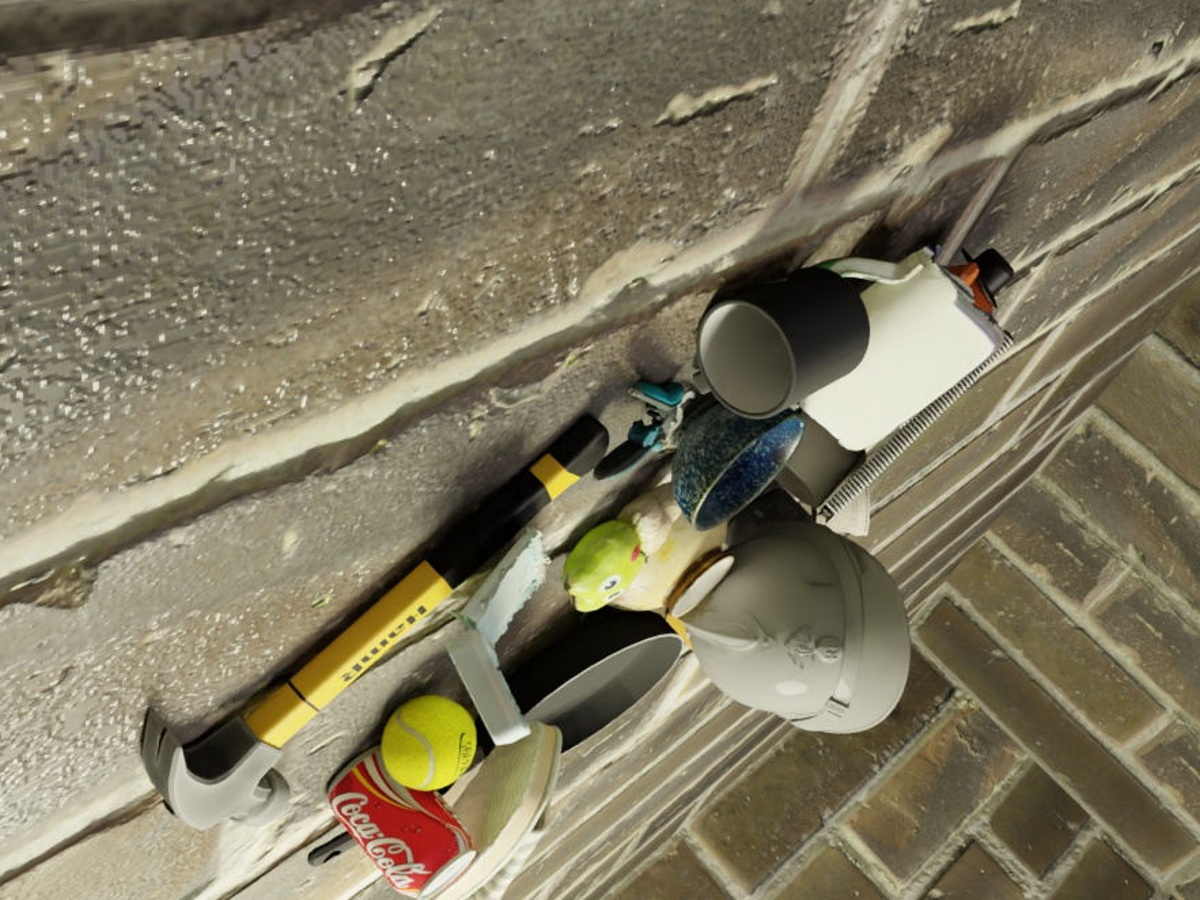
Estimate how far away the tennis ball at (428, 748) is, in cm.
88.8
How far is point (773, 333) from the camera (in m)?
0.78
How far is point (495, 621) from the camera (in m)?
0.76
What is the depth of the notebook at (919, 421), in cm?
107.2
